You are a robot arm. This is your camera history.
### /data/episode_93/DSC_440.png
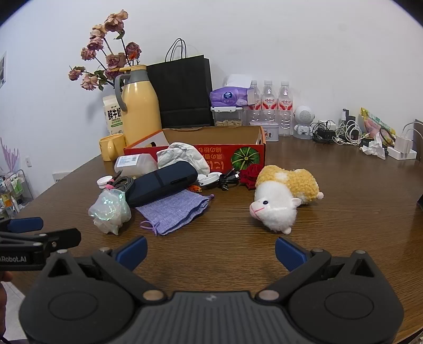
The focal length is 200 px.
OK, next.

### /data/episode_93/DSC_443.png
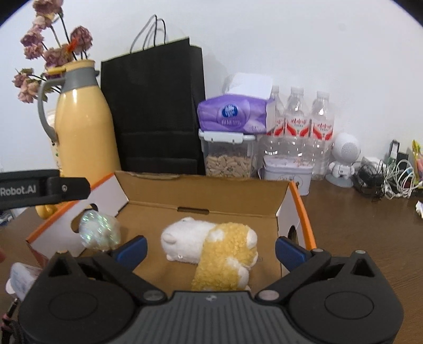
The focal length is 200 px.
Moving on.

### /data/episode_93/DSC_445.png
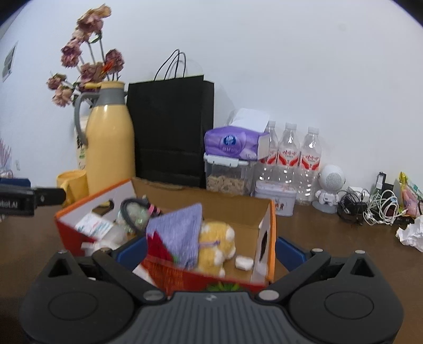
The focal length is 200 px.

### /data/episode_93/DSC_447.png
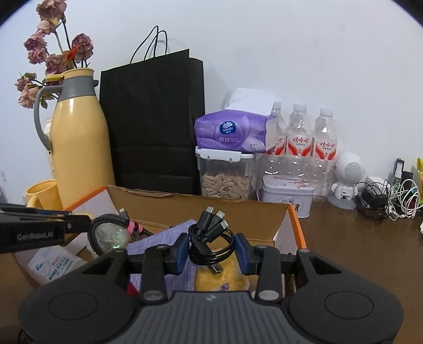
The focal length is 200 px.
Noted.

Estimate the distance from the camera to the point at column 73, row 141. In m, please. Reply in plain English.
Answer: 0.286 m or so.
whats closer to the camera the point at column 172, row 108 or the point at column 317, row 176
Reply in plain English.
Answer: It looks like the point at column 172, row 108 is nearer.
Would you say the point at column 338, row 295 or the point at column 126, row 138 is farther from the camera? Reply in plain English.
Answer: My answer is the point at column 126, row 138.
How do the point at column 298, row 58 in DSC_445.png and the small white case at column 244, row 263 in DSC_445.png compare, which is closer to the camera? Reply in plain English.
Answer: It looks like the small white case at column 244, row 263 in DSC_445.png is nearer.
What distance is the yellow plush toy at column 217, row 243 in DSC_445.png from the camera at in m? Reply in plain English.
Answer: I'd say 0.251 m.
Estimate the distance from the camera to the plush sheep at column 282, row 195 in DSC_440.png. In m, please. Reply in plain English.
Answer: Roughly 0.246 m from the viewpoint.
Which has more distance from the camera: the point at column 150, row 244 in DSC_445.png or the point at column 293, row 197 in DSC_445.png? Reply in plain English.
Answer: The point at column 293, row 197 in DSC_445.png sits farther back.
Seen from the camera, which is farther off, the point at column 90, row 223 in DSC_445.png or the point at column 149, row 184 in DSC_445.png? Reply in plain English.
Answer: The point at column 149, row 184 in DSC_445.png is the more distant one.
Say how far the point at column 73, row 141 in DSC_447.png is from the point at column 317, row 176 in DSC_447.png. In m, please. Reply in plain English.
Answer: Straight line: 0.519 m.
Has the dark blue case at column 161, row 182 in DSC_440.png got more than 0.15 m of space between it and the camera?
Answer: yep
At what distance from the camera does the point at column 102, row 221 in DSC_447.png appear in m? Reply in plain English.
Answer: Depth: 0.239 m.
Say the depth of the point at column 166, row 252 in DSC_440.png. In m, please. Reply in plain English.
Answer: 0.234 m, roughly.
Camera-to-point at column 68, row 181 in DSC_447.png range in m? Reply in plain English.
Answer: 0.308 m or so.
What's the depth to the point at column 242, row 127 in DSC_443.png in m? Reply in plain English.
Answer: That's 0.341 m.
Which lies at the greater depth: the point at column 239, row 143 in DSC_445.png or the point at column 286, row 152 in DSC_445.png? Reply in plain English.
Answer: The point at column 286, row 152 in DSC_445.png, by depth.
